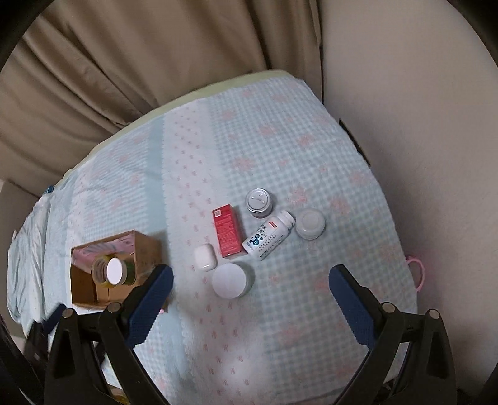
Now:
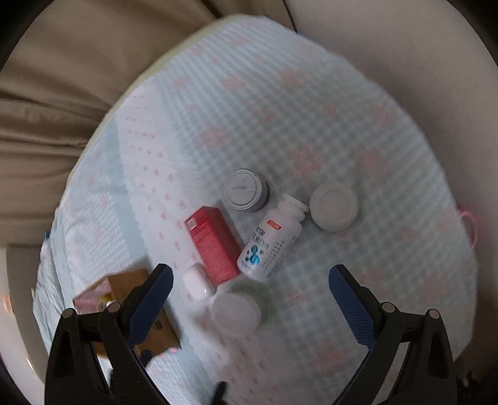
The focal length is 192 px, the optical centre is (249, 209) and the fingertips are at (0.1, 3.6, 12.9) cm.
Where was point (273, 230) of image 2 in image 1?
[271, 227]
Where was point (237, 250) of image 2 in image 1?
[242, 238]
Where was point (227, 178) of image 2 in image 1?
[249, 192]
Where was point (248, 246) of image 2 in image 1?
[253, 234]
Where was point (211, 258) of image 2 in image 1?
[224, 237]
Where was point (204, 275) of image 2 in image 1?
[211, 252]
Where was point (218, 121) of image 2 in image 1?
[250, 154]
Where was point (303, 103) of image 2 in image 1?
[309, 159]
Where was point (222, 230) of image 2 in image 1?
[236, 223]
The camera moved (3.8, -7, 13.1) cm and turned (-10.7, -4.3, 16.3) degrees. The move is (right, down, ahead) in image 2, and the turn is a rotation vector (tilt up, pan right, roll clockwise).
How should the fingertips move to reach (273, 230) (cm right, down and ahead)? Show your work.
Match in image 1: (271, 227)
Lens distortion: small
Corrected for the turn = (271, 227) rotated by (10.7, 4.3, -16.3) degrees = (285, 182)
Disparity in y = 182 - 230 = -48 px
Pixels from centre = 182 - 209 = -27 px
Depth = (focal length * move down - pixels from centre * move ahead) / disparity = (192 * (-7) - (-27) * 13.1) / (-48) = (-1344 - (-353.7)) / (-48) = -990.3 / (-48) = 20.6 cm
Right of the camera = (x - centre x) * depth / focal length = (273 - 249) * 20.6 / 192 = 2.6 cm
Down from the camera = (y - centre y) * depth / focal length = (230 - 209) * 20.6 / 192 = 2.3 cm
Offset = (right, down, depth) - fingertips = (2.6, 2.3, 20.6) - (0.1, 3.6, 12.9) = (2.5, -1.3, 7.7) cm
Between the fingers? no
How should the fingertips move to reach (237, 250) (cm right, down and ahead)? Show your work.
Match in image 1: (242, 238)
Lens distortion: small
Corrected for the turn = (242, 238) rotated by (10.7, 4.3, -16.3) degrees = (260, 201)
Disparity in y = 201 - 250 = -49 px
Pixels from centre = 201 - 209 = -8 px
Depth = (focal length * move down - pixels from centre * move ahead) / disparity = (192 * (-7) - (-8) * 13.1) / (-49) = (-1344 - (-104.8)) / (-49) = -1239.2 / (-49) = 25.3 cm
Right of the camera: about -1.7 cm
Down from the camera: about 5.5 cm
Offset = (right, down, depth) - fingertips = (-1.7, 5.5, 25.3) - (0.1, 3.6, 12.9) = (-1.8, 1.9, 12.4) cm
Between the fingers? no
